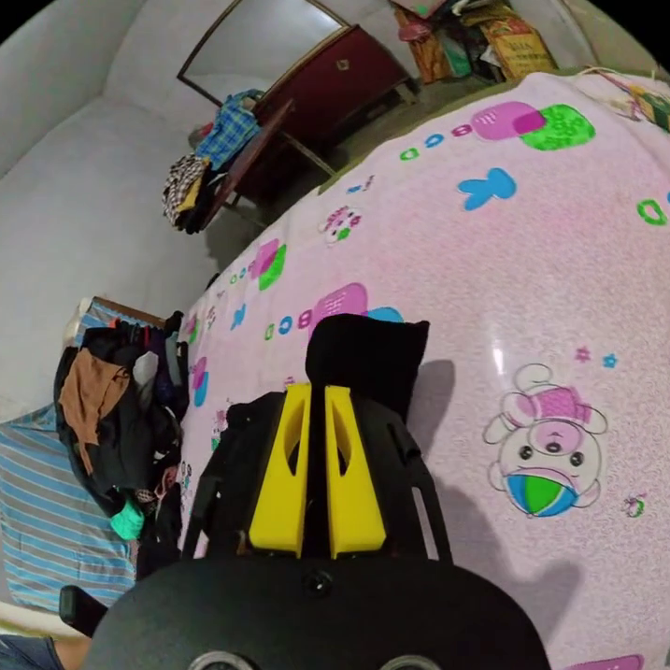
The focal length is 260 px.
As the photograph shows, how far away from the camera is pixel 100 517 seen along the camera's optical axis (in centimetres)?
92.6

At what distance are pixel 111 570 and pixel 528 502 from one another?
232.6cm

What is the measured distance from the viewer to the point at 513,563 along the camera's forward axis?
16.1 cm

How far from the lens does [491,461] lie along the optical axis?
0.747 ft

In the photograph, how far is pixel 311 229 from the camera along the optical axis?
67.5cm

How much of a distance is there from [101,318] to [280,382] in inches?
67.98

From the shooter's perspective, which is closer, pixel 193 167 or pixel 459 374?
pixel 459 374

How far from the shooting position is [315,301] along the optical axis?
0.548 meters

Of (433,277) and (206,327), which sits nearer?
(433,277)

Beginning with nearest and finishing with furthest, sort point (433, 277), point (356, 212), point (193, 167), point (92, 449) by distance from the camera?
point (433, 277), point (356, 212), point (92, 449), point (193, 167)

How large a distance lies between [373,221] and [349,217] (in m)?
0.090

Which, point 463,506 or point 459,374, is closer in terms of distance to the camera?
point 463,506

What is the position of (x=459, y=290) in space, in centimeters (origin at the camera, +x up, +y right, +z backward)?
(6.3, 16.4, -33.1)

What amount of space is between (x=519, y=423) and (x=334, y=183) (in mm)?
708

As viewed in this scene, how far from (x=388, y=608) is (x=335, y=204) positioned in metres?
0.721

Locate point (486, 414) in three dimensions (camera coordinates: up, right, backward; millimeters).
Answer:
(-80, 167, -253)

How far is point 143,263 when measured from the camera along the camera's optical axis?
2.249 metres

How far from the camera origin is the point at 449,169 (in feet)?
1.357

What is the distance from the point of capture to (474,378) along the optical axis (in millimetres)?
277

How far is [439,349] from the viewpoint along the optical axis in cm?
32.2

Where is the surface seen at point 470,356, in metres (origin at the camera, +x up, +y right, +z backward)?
(-0.021, 0.160, -0.290)

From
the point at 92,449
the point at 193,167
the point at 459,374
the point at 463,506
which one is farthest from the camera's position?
the point at 193,167

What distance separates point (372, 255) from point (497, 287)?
238mm
